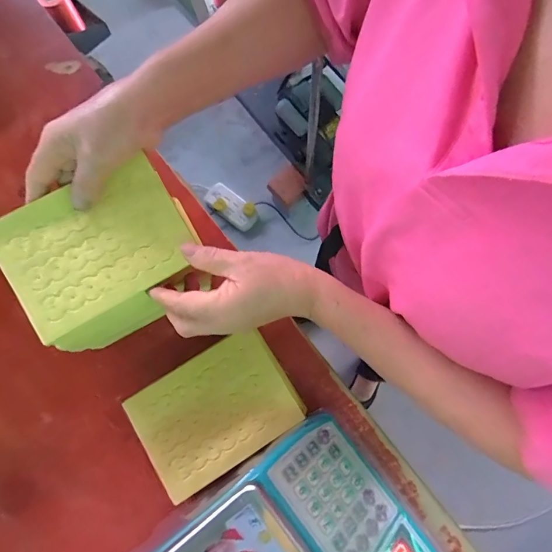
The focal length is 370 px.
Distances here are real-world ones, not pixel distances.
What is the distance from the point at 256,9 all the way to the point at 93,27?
1299mm

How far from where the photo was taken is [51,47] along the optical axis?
509mm

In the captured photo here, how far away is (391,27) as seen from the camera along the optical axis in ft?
0.788

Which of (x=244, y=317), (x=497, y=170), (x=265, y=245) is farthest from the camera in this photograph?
(x=265, y=245)

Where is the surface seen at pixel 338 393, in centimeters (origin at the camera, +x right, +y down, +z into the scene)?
(7.3, 13.8, 43.5)

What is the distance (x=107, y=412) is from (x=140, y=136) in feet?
1.000

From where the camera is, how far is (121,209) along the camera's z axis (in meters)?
0.344

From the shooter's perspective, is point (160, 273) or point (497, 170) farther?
point (160, 273)

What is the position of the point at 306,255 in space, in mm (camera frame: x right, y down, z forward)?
(110, -76, 1355)

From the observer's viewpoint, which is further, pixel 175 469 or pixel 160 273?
pixel 175 469

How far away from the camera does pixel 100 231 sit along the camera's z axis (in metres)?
0.340

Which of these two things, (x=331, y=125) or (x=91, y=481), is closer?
(x=91, y=481)

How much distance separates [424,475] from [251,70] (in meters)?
1.357

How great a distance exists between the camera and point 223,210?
1.347m

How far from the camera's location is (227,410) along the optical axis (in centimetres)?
39.6

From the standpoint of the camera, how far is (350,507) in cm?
35.4

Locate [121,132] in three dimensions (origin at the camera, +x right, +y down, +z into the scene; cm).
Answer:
(-12.8, -11.9, 30.8)

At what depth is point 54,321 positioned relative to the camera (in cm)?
33.0

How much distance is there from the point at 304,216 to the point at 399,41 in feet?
3.782

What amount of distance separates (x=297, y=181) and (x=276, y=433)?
3.227 feet

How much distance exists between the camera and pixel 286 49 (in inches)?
14.17

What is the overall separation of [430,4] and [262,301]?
228 millimetres

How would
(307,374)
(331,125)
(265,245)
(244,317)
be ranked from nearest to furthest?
(244,317) < (307,374) < (331,125) < (265,245)
